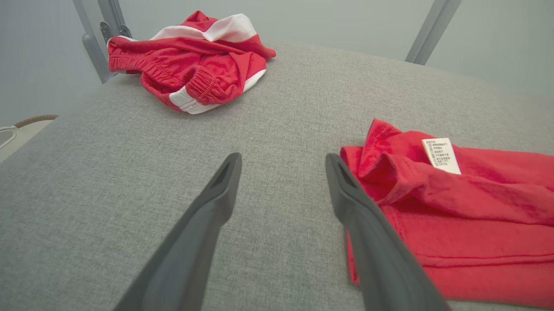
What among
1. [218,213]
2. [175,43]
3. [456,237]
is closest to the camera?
[218,213]

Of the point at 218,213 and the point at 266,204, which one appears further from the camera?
the point at 266,204

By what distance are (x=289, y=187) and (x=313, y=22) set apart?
25.15 inches

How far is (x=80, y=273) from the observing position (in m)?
0.121

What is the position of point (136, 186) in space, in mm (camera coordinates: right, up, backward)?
(-105, -28, -156)

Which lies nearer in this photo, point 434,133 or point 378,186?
point 378,186

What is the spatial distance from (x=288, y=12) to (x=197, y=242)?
0.719 m

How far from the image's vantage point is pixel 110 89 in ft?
0.810

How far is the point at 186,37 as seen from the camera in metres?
0.249

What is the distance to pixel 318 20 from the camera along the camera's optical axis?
0.634 meters

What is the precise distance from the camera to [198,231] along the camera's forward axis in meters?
0.067

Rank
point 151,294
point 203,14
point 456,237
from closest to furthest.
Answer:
point 151,294 < point 456,237 < point 203,14

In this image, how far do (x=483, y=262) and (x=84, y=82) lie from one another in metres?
0.916

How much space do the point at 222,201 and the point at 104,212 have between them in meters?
0.120

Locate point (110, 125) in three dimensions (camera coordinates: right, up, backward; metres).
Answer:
(-0.158, 0.023, -0.197)

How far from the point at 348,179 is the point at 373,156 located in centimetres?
9.2

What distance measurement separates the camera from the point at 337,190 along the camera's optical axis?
0.270ft

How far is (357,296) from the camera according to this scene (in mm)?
126

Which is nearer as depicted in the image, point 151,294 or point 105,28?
point 151,294

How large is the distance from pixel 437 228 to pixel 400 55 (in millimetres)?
700

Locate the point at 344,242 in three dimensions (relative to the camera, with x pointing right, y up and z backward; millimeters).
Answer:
(46, -64, -143)

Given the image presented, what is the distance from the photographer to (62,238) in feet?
0.426

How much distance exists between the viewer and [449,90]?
0.304 metres
